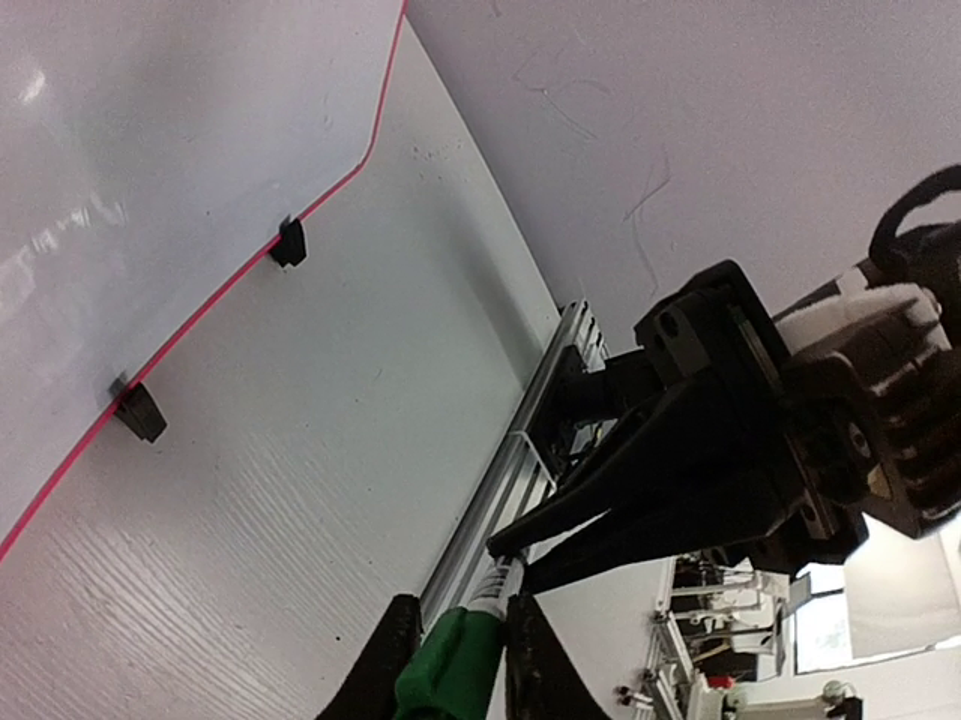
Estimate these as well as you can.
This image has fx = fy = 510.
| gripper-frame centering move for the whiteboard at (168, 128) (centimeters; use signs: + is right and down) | -11.9, -9.6 |
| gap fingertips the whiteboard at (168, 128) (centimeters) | 19.8 |
